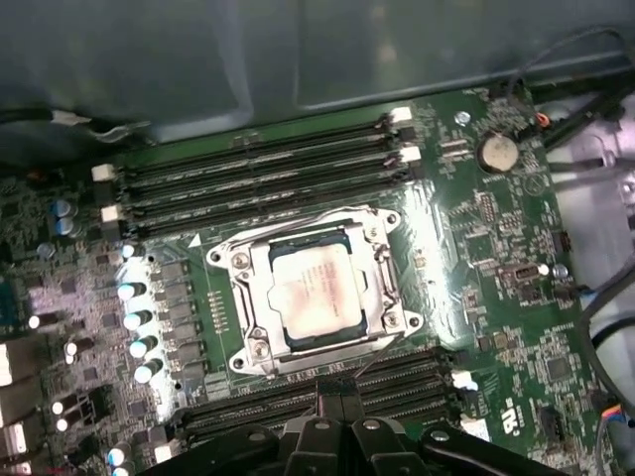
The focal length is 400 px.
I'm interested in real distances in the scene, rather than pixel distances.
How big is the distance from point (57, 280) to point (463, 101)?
235 millimetres

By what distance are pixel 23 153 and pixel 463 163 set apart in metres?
0.218

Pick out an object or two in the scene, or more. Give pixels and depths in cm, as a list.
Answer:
- cpu cover [369, 259]: 20.3 cm

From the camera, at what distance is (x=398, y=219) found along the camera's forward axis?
0.691 feet

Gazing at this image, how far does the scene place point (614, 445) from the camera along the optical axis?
21.7cm

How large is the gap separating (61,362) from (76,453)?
44mm

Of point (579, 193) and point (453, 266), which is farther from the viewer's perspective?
point (579, 193)

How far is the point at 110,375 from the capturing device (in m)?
0.196

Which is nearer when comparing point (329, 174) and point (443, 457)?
point (443, 457)

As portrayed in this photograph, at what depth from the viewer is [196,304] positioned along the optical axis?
0.657 feet

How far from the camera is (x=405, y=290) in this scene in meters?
0.210

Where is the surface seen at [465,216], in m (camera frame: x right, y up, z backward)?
(0.082, 0.014, -0.215)

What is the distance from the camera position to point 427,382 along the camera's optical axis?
0.205 metres

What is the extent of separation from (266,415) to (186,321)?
2.45 inches

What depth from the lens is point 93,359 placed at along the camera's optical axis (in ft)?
0.641

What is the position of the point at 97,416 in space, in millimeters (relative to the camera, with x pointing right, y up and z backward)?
(-105, -84, -188)

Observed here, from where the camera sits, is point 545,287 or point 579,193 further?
point 579,193

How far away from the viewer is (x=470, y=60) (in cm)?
18.8
